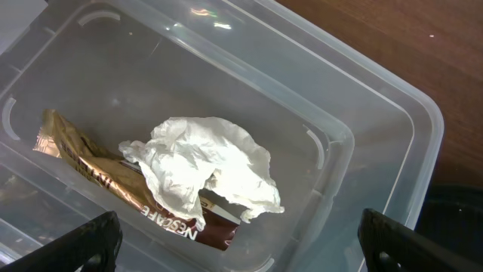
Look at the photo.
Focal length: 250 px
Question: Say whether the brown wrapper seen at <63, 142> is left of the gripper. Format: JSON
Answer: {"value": true}

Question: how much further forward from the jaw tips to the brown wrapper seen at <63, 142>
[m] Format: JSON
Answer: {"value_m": 0.094}

